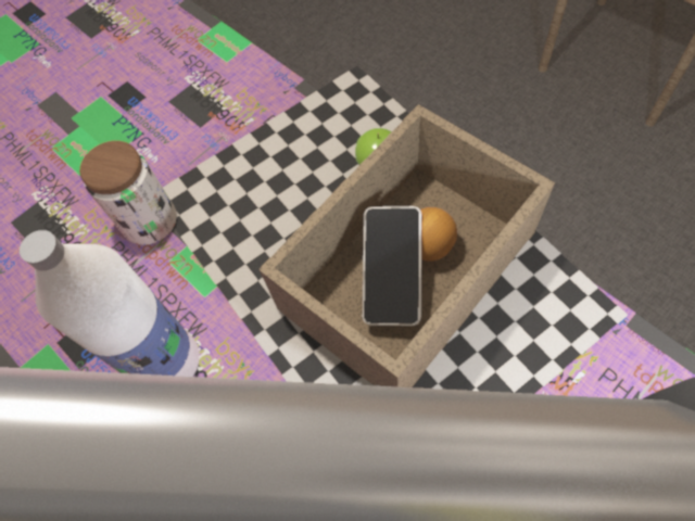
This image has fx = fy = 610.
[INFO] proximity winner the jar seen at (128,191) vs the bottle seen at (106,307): The bottle.
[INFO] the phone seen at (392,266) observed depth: 0.750 m.
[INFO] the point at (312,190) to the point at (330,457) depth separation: 0.626 m.
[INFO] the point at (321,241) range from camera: 0.755 m.
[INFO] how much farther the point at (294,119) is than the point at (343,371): 0.186 m.
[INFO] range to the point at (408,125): 0.768 m.
